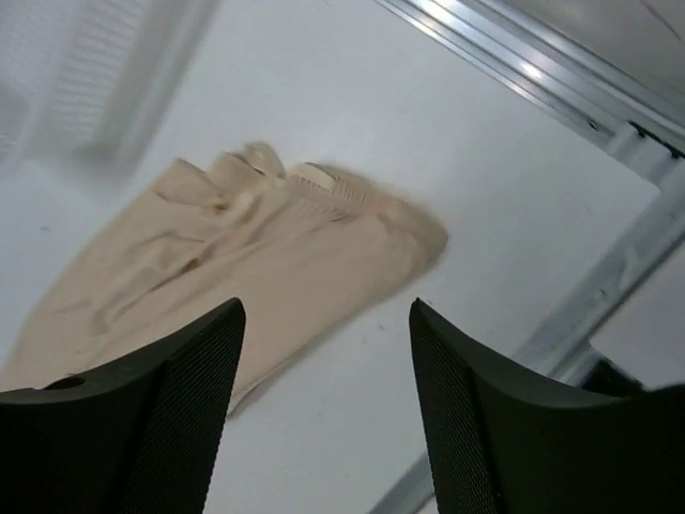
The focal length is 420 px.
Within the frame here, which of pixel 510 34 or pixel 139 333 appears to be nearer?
pixel 510 34

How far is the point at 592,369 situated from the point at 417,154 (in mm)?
233

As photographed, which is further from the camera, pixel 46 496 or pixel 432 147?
pixel 432 147

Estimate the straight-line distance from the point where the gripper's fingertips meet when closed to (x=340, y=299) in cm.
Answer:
24.8

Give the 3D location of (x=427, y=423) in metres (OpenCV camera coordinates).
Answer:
(0.025, 0.047, 0.123)

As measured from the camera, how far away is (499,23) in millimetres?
345

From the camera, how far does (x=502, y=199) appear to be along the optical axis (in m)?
0.347

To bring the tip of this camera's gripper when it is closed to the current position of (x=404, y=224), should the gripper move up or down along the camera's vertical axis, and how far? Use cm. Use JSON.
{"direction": "up", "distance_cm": 5.1}

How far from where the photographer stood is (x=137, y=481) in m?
0.075

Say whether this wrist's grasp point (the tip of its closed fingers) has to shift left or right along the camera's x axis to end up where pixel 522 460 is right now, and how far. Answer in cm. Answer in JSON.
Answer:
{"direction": "right", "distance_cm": 3.2}

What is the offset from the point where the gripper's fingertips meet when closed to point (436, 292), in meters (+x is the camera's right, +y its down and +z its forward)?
(0.089, 0.010, 0.223)

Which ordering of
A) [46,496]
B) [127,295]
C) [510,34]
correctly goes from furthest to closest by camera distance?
[127,295] → [510,34] → [46,496]

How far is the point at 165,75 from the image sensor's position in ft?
1.366

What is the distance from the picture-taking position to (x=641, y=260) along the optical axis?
0.335 m

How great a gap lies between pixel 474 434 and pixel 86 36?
1.385 feet

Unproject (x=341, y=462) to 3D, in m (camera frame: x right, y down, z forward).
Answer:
(-0.001, 0.201, 0.421)

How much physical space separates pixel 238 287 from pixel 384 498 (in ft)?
0.842

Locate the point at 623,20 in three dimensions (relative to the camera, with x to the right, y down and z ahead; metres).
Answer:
(0.199, -0.172, 0.294)

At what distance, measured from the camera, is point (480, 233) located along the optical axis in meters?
0.356

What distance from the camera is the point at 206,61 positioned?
40.3cm

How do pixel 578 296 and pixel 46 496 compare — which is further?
pixel 578 296

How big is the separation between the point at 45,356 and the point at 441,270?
1.595ft

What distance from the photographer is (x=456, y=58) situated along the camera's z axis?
0.341 m

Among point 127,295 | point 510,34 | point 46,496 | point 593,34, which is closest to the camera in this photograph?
point 46,496

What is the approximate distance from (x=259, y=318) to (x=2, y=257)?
1.154 ft

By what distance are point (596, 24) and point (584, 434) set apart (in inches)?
14.67

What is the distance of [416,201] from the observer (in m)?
0.367
